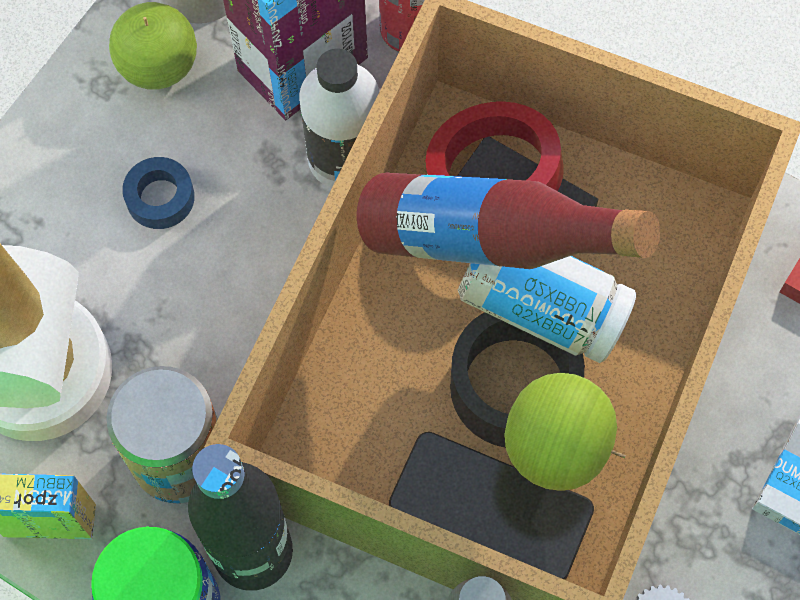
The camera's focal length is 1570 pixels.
From where the camera is, is the phone near (492, 504) the more distant one compared to the bottle near (239, 519)? Format: JSON
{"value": true}
At what distance from the camera does the can near (161, 429) appear (metres)? Format: JSON
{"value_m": 1.092}
Point (551, 537) to point (493, 2), how far (metres)? Format: JSON
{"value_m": 1.241}
Depth to point (453, 1), please. In metres, please. Format: JSON
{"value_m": 1.206}
Point (222, 562) or point (140, 105), which one's closer? Format: JSON
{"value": "point (222, 562)"}
What's the distance to point (544, 153) from the camera position (metres)? Format: JSON
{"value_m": 1.210}
